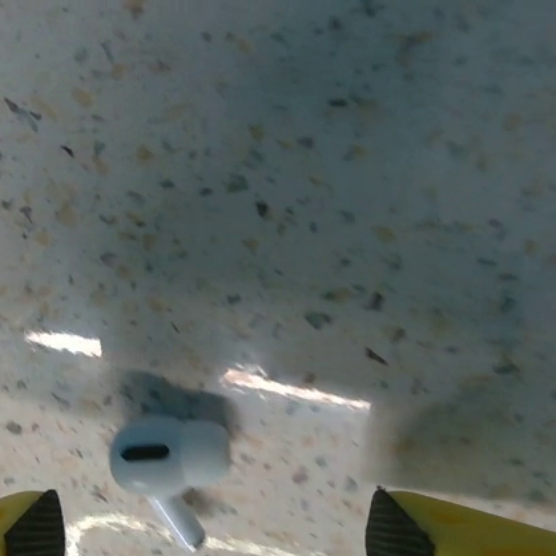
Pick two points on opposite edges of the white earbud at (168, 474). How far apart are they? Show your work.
Actual span ≈ 1.8 cm
Opposite edges: (111, 455), (203, 486)
Apparent span = √((203 - 111)² + (486 - 455)²) = 97 px
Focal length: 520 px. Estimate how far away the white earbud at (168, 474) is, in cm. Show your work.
Distance from the camera = focal length · actual span / apparent span = 520 · 1.8 / 97 = 9.6 cm
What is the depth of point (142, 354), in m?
0.099
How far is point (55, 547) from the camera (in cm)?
9.0
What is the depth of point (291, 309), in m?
0.089
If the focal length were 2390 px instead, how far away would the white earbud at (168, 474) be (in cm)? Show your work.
Distance from the camera = focal length · actual span / apparent span = 2390 · 1.8 / 97 = 44.4 cm
